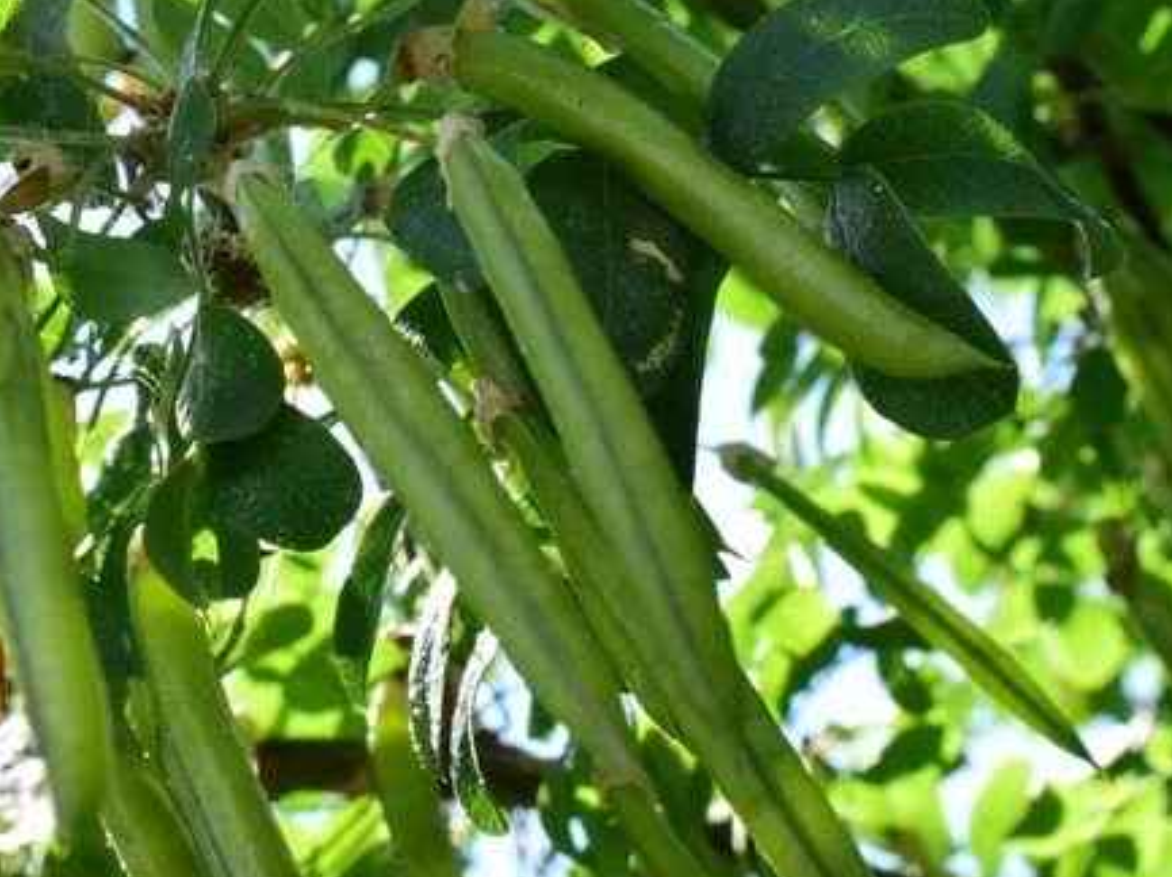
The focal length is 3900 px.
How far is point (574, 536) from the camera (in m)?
0.229
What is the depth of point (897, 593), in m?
0.269
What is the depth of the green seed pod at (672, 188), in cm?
22.7
